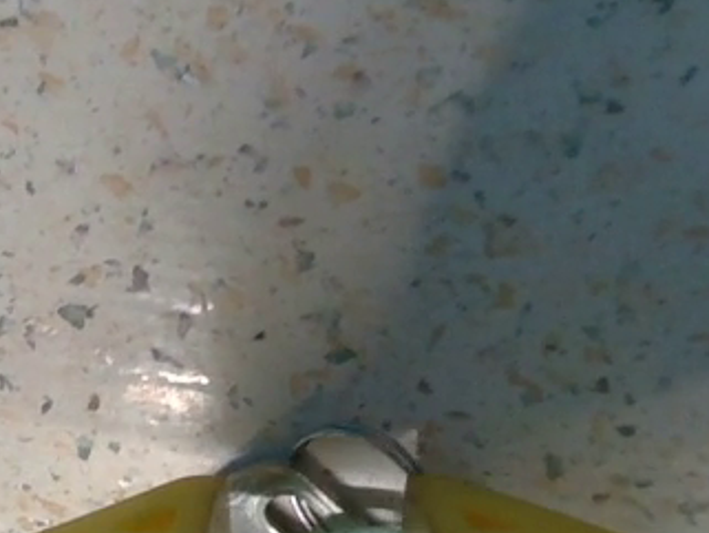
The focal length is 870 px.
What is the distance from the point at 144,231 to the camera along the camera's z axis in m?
0.096

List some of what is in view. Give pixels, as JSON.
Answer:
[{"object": "small ring", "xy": [345, 461]}]

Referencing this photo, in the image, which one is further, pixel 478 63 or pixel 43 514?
pixel 43 514

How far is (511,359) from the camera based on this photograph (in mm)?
94

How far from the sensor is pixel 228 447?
0.105m

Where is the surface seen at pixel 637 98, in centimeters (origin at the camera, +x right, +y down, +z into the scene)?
(2.7, -1.6, 8.2)

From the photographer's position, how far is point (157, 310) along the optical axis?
99mm

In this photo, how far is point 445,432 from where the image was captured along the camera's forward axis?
0.325 ft

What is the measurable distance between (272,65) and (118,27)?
1.7 cm

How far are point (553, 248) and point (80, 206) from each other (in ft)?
0.170

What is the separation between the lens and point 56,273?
0.100 m

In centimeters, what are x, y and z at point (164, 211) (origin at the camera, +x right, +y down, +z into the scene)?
(-2.1, -0.6, 9.5)

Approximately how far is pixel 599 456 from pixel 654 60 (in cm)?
4.3

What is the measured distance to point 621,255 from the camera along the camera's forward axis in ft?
0.289

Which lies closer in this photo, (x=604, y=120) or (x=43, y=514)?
(x=604, y=120)

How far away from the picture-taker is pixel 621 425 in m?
0.095
